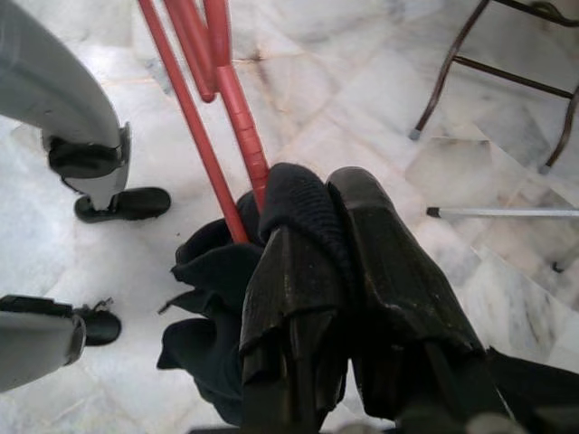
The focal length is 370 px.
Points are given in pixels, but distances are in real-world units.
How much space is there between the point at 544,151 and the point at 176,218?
3.519ft

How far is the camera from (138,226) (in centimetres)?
76.9

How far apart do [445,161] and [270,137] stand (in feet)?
1.585

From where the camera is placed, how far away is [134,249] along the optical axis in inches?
29.78

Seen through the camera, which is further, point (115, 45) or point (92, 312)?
point (115, 45)

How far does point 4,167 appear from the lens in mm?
722

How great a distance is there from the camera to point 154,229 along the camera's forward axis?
2.552 ft

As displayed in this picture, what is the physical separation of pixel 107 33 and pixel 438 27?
90.3cm

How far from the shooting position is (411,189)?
94.5 cm

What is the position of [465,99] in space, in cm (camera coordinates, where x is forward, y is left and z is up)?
(104.2, -51.1, 33.0)

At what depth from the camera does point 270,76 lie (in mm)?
920

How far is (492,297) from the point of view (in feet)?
3.091

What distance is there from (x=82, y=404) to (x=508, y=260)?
105.3 centimetres

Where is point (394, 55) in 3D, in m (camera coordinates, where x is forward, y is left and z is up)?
(1.013, -0.298, 0.444)

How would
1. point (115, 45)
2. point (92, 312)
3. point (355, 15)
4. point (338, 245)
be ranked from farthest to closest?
point (355, 15), point (115, 45), point (92, 312), point (338, 245)

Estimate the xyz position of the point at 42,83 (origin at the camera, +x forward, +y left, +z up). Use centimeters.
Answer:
(30.9, 21.1, 11.2)

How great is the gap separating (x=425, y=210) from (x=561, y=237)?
1.460 feet

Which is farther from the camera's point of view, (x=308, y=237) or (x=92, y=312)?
(x=92, y=312)

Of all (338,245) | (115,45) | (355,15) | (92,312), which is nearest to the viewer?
(338,245)

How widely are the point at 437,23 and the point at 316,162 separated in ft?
1.963

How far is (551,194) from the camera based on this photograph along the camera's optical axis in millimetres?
1056

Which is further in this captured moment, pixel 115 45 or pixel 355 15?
pixel 355 15

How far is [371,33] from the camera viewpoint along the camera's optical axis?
39.69 inches
